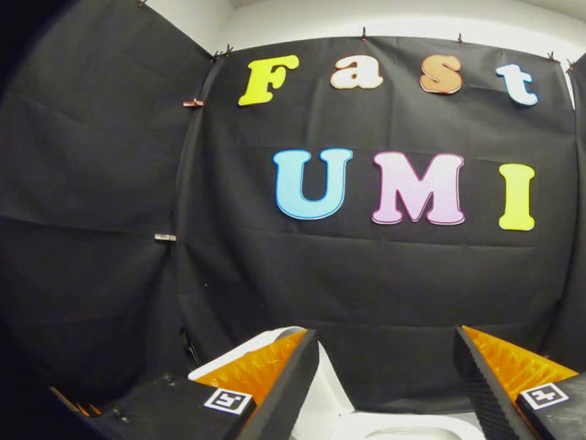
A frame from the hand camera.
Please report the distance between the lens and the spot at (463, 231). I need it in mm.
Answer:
Its depth is about 880 millimetres.
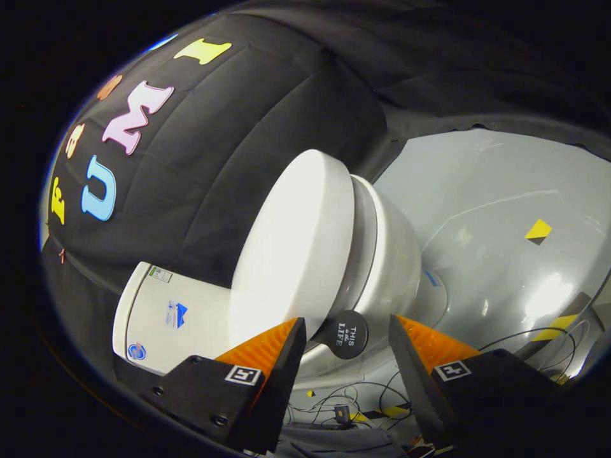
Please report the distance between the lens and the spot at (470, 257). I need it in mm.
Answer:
Its depth is about 332 millimetres.
